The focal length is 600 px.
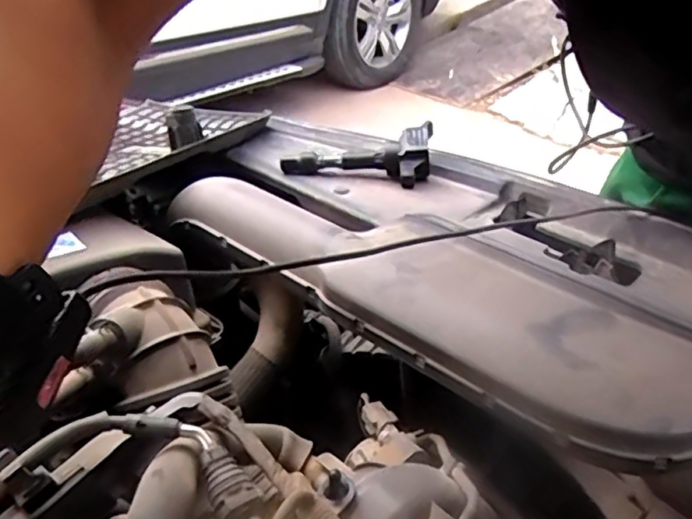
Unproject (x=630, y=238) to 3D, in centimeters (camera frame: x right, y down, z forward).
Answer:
(28.0, -2.1, 57.8)

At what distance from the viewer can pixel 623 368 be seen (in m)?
0.383

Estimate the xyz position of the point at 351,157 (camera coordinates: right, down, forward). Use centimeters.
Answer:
(0.6, -11.5, 67.8)

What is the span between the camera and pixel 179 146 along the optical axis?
67.2 centimetres

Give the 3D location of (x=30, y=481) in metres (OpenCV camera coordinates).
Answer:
(-0.171, 0.120, 0.331)

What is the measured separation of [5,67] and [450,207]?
1.496 ft

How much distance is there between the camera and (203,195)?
2.006 feet

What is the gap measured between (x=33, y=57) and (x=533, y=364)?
32.7 cm

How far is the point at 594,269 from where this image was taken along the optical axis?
0.547m

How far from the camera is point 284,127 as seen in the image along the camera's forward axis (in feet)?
2.615

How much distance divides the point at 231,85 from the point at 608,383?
2.224 m

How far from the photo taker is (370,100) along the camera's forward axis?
287.0 cm

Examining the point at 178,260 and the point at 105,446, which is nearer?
the point at 105,446

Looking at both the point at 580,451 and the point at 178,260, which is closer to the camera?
the point at 580,451

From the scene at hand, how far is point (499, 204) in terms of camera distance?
0.639m

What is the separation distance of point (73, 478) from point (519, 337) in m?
0.291

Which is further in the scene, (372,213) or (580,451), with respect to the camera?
(372,213)

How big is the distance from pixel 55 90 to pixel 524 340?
31.2 centimetres

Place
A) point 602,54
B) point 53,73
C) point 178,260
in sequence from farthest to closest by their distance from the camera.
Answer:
1. point 178,260
2. point 602,54
3. point 53,73

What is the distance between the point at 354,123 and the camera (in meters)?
2.795

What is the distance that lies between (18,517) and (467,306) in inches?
11.91

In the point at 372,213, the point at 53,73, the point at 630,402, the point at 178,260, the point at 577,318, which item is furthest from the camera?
the point at 372,213

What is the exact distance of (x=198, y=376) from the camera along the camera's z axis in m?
0.455
